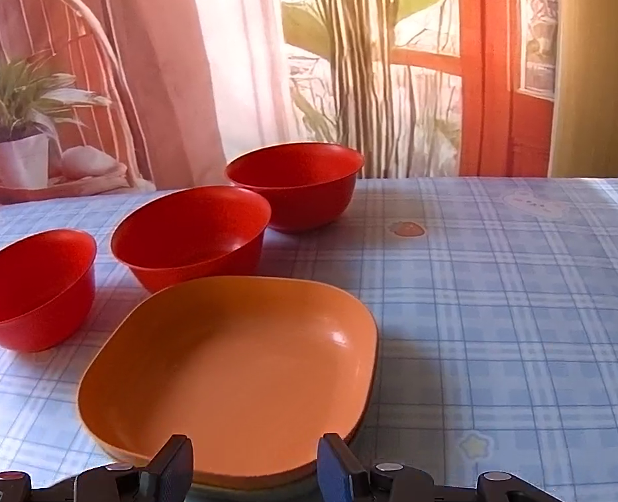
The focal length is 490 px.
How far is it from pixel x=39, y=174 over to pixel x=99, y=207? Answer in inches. about 9.7 inches
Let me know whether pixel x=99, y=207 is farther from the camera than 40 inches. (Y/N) N
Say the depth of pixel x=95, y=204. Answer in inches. about 20.8 inches
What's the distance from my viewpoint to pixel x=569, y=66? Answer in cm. about 47.6 centimeters
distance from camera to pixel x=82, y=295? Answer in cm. about 31.8 centimeters
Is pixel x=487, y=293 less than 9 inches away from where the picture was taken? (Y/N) N
